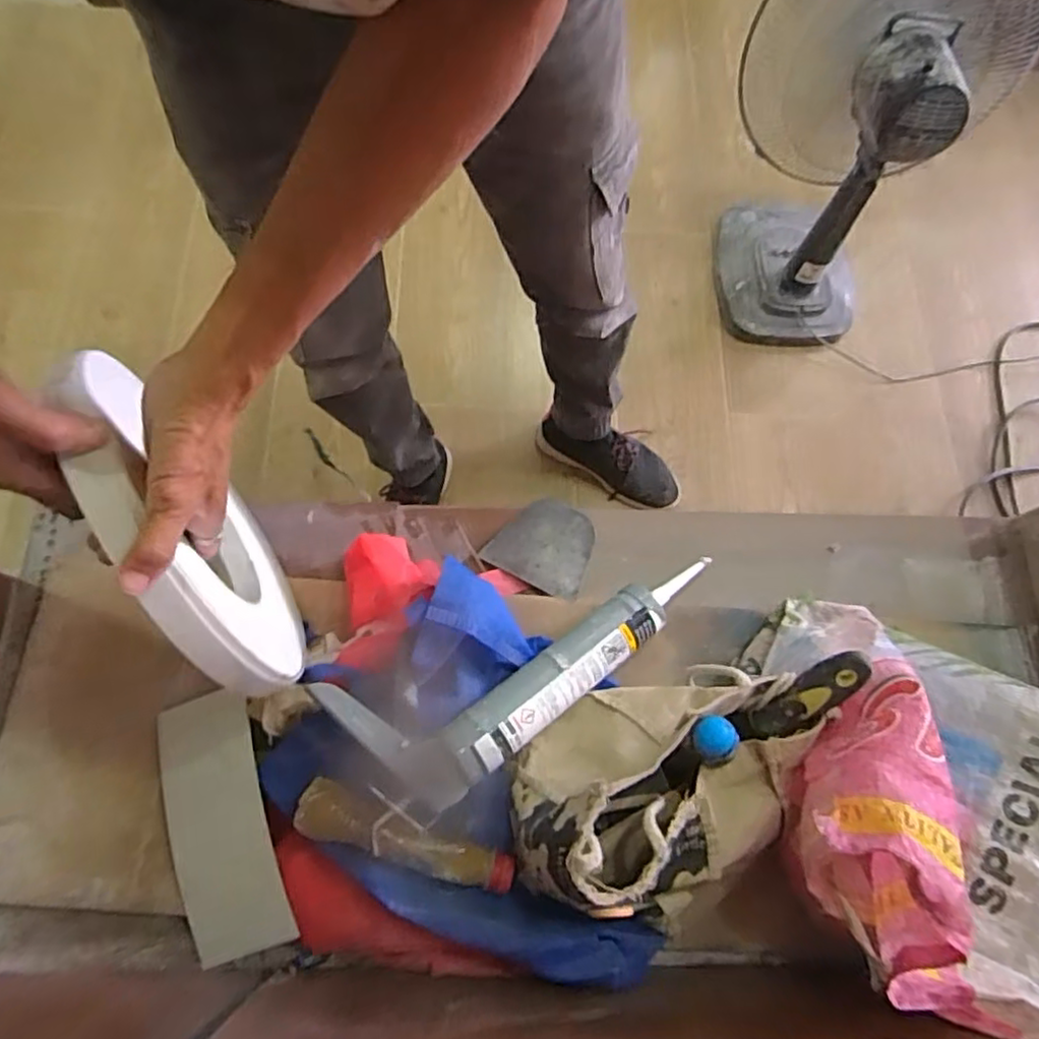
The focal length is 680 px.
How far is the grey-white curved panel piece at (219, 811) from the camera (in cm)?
58.0
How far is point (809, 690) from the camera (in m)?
0.52
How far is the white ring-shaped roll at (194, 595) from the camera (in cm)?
51.0
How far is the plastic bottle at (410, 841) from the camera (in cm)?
54.8
